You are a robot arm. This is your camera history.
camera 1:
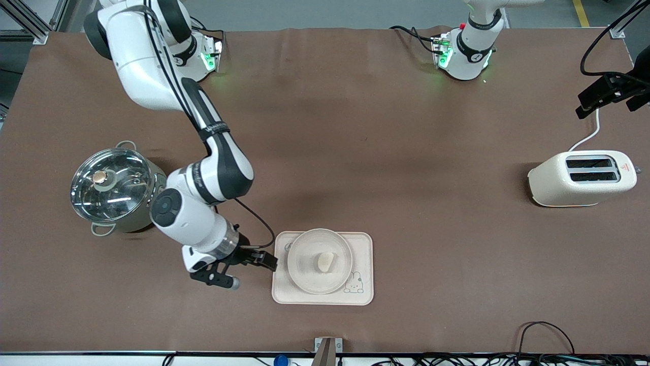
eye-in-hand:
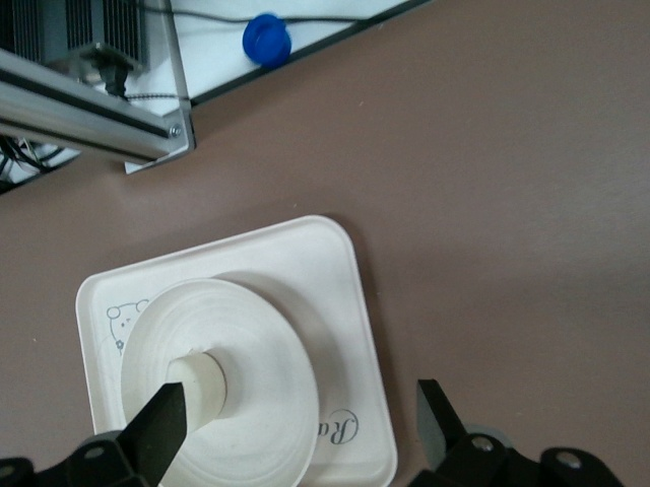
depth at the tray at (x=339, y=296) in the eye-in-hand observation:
0.313 meters
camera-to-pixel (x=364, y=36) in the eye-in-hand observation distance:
0.312 meters
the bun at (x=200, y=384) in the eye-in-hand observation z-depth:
0.328 meters
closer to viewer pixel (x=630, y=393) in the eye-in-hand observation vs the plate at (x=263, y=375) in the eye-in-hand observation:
pixel (x=630, y=393) in the eye-in-hand observation
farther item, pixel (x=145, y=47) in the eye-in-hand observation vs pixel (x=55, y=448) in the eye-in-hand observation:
pixel (x=55, y=448) in the eye-in-hand observation
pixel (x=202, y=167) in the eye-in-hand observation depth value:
0.366 meters
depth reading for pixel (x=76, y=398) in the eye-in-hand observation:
0.422 meters
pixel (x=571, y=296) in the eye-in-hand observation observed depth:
0.261 meters
